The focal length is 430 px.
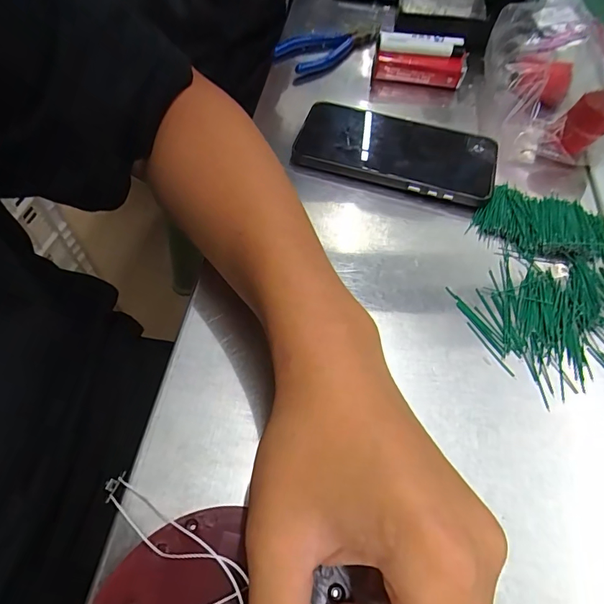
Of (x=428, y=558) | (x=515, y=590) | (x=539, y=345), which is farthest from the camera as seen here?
(x=539, y=345)

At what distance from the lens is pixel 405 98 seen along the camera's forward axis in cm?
43.8

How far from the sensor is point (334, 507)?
15.0 cm

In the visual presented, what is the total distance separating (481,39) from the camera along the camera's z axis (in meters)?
0.44

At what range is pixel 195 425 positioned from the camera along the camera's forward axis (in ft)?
0.79

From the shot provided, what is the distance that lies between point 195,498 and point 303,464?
9.4 cm

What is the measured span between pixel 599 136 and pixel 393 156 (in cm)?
17.3

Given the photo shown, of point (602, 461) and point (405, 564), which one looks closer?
point (405, 564)

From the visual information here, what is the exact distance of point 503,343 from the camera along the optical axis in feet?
0.92

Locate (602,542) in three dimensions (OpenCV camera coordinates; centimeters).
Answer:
(15.4, 12.4, 22.1)

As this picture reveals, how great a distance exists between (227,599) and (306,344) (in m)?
0.12

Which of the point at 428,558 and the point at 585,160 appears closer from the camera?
the point at 428,558

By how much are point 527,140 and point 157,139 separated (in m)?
0.31

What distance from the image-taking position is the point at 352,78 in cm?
44.5

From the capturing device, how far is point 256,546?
0.508ft

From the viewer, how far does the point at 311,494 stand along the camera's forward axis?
15.4cm

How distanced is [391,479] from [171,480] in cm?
13.2

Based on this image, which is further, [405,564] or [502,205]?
[502,205]

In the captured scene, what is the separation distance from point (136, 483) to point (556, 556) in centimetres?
21.8

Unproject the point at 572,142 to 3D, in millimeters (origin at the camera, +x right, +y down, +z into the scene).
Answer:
(231, -136, 368)

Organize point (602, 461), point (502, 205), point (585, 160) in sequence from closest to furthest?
point (602, 461) < point (502, 205) < point (585, 160)

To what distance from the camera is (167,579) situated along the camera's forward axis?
0.655 ft

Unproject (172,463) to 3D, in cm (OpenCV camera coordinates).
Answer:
(-6.9, 8.6, 23.1)
